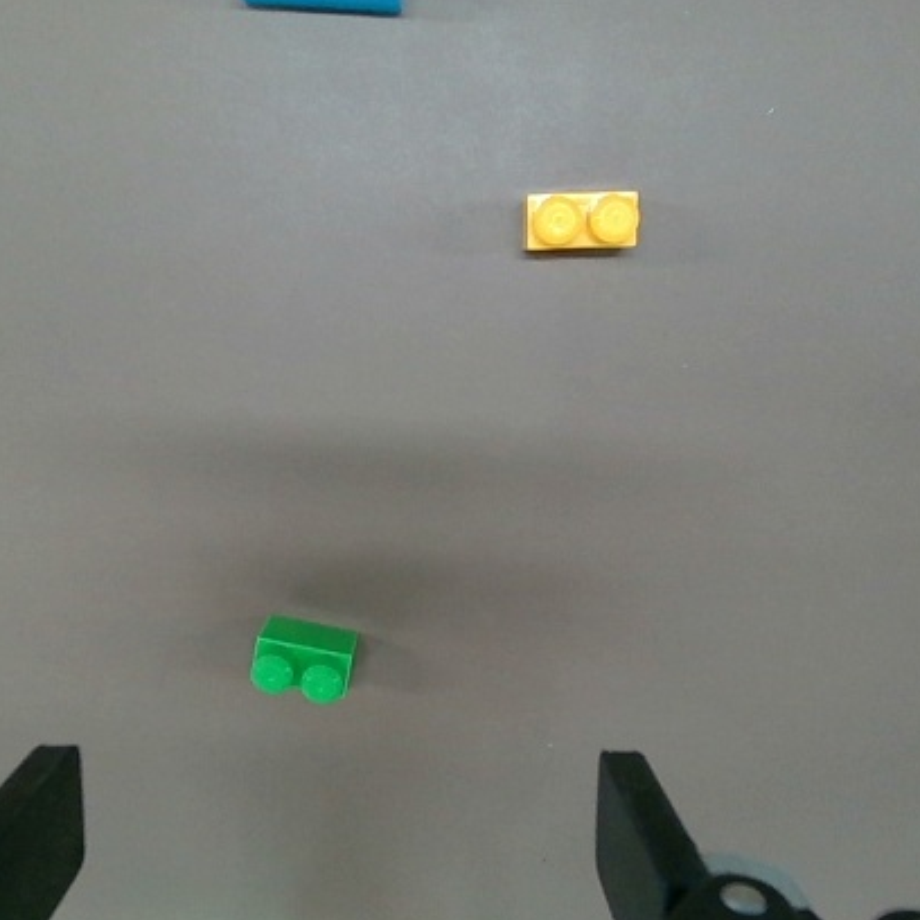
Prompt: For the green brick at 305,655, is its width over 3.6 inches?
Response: Nope.

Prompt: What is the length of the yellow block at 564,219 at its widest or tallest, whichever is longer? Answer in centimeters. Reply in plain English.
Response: Along its longest axis, the yellow block at 564,219 measures 6 centimeters.

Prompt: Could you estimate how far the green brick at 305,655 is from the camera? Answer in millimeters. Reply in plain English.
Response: The green brick at 305,655 has a depth from the camera of 557 millimeters.

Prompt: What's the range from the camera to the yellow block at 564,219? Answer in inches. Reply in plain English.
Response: In this image, the depth of the yellow block at 564,219 is roughly 19 inches.

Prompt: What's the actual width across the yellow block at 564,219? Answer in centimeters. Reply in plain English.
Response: In reality, the yellow block at 564,219 is 3 centimeters wide.

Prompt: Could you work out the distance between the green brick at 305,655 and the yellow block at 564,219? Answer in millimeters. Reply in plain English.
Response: Straight-line distance, the green brick at 305,655 to the yellow block at 564,219: 309 millimeters.

